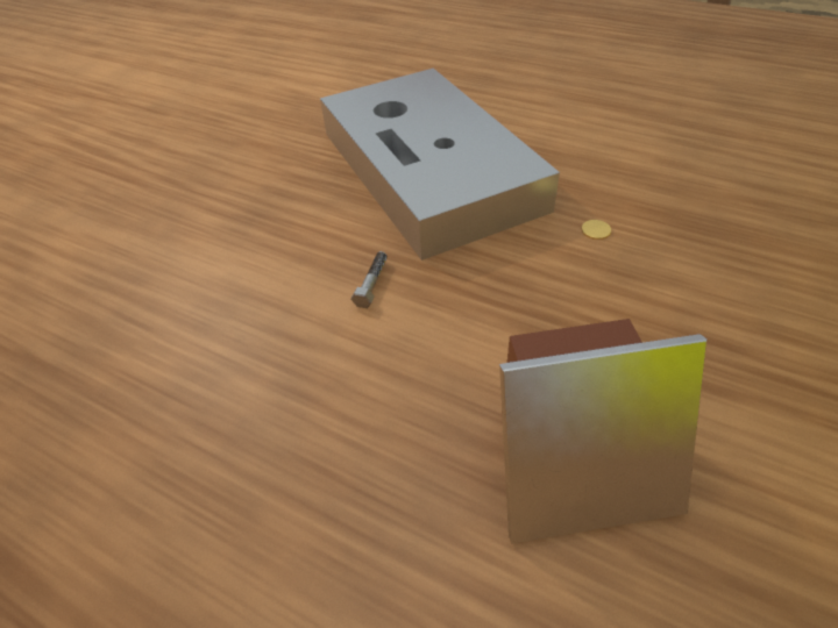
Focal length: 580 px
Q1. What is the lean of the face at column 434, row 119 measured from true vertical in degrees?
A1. 90

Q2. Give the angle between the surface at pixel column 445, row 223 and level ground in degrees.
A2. 90

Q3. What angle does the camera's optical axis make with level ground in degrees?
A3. 47

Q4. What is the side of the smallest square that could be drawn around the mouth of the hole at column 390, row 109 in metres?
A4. 0.029

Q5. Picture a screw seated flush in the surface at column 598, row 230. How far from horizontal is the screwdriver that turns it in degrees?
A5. 89

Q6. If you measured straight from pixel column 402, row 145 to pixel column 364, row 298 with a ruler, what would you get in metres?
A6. 0.149

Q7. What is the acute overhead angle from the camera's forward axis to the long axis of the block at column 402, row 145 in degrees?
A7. 23

